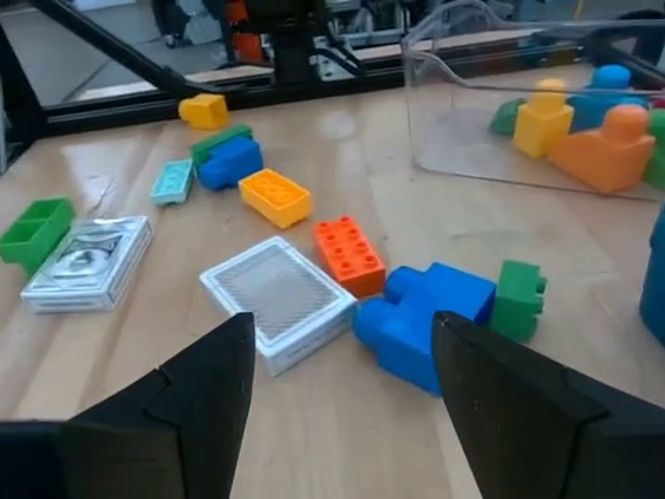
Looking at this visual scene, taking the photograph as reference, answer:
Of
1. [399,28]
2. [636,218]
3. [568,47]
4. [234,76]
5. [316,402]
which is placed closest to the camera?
[316,402]

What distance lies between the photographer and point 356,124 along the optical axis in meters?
0.509

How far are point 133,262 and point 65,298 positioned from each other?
0.183 ft

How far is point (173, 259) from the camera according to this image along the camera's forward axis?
34.5 cm

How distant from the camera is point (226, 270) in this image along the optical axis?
30.1 cm

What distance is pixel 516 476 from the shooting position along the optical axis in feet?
0.239

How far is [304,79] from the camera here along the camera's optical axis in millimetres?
574

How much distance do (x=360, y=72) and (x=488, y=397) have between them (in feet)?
1.820

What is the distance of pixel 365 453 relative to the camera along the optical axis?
21.5cm

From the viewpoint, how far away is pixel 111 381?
0.258 metres

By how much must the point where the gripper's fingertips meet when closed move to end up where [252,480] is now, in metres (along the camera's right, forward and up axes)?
(-0.040, 0.099, -0.091)

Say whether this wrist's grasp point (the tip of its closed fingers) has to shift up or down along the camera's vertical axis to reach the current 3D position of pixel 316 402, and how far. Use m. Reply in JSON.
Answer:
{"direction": "down", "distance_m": 0.063}

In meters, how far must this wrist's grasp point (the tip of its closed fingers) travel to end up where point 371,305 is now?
0.147

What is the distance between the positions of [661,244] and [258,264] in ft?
0.741

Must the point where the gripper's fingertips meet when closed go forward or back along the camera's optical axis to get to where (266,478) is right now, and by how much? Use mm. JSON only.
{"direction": "forward", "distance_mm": 99}

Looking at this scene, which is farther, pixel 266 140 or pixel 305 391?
pixel 266 140

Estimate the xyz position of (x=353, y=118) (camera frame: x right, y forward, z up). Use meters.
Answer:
(0.024, 0.520, 0.151)

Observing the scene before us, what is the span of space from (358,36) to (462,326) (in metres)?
2.146

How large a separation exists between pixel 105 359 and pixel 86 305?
0.173ft

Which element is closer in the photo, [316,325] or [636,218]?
[316,325]

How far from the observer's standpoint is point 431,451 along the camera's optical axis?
214mm

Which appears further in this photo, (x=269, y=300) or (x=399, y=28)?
(x=399, y=28)

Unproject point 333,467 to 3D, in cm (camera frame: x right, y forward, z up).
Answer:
(0.0, 21.1, -10.4)

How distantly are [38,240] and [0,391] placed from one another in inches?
4.58

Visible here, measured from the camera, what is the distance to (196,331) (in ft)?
0.935

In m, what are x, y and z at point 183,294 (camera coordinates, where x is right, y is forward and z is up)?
(-0.108, 0.314, -0.032)

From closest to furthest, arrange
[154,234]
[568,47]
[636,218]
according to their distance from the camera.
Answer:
1. [636,218]
2. [154,234]
3. [568,47]
